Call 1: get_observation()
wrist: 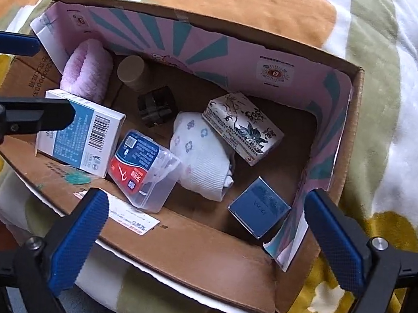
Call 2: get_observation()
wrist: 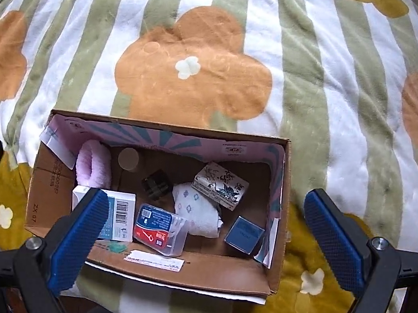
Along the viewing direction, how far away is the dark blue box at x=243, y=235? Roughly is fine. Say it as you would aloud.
twenty-seven centimetres

